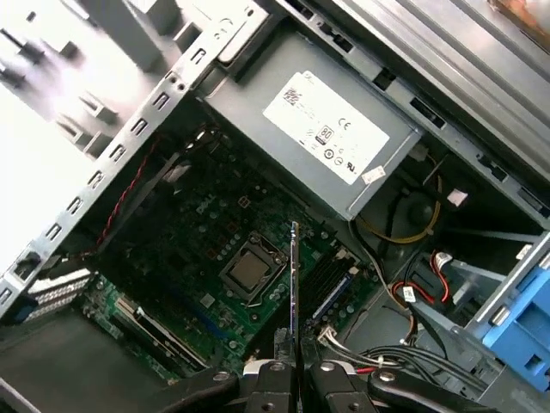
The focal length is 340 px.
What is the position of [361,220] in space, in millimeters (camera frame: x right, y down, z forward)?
(90, 10, 350)

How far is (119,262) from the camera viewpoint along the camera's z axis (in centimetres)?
34.4

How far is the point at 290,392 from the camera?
95 millimetres

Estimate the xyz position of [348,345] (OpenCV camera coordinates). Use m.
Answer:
(0.085, 0.153, 0.388)

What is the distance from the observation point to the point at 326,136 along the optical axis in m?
0.232

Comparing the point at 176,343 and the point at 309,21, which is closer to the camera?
the point at 309,21

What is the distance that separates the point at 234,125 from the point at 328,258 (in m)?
0.193

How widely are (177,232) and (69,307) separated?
0.144 meters

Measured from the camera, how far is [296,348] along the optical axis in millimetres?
139

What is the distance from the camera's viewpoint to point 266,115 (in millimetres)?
233

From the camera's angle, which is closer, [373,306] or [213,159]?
[213,159]

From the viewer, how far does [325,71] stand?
231 millimetres

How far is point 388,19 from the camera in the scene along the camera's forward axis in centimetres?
38.3

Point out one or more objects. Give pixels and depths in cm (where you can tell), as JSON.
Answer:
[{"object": "ram", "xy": [294, 293]}, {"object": "power supply", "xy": [326, 129], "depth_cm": 23.2}]

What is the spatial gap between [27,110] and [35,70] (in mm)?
47

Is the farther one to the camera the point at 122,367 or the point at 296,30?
the point at 122,367

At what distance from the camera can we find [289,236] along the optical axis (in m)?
0.375

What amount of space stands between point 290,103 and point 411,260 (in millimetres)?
240
